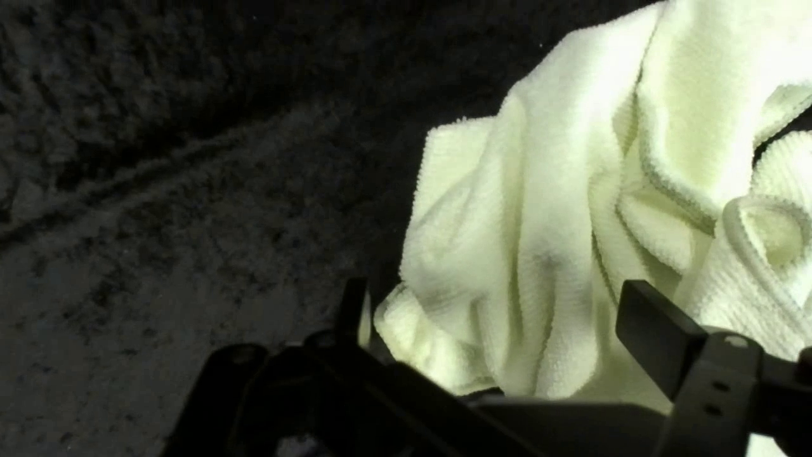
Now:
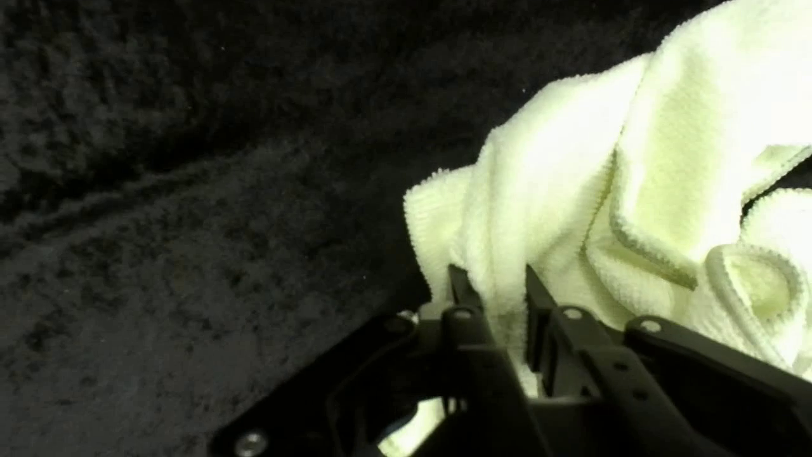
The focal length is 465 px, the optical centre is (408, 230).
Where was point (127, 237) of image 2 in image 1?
[176, 201]
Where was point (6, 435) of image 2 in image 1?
[81, 381]
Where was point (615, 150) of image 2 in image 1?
[636, 95]
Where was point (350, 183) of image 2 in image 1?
[378, 142]
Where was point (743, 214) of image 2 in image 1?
[756, 157]
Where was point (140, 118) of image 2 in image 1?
[182, 88]
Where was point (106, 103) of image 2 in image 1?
[150, 75]
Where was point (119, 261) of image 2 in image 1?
[170, 223]
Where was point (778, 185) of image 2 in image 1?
[790, 128]
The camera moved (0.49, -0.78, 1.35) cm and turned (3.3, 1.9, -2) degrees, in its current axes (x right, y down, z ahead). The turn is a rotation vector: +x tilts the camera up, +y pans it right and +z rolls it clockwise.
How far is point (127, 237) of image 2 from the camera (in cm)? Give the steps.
Match in image 1: (176, 201)
Lens distortion: small
Without the rotation = (176, 201) rotated by (-3.3, -1.9, 2) degrees = (158, 219)
Shift in x = 158 - 127 = 31 px
Pixels from centre = 158 - 408 = -250 px
Depth = (focal length × move right - pixels from centre × move ahead) / shift = (465 × 0.49 - (-250) × 1.35) / 31 = (227.85 - (-337.5)) / 31 = 565.35 / 31 = 18.2 cm
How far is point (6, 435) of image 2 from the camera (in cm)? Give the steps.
Match in image 1: (81, 381)
Lens distortion: small
Without the rotation = (81, 381) rotated by (-3.3, -1.9, 2) degrees = (45, 403)
Shift in x = 45 - 6 = 39 px
Pixels from centre = 45 - 408 = -363 px
Depth = (focal length × move right - pixels from centre × move ahead) / shift = (465 × 0.49 - (-363) × 1.35) / 39 = (227.85 - (-490.05)) / 39 = 717.9 / 39 = 18.4 cm
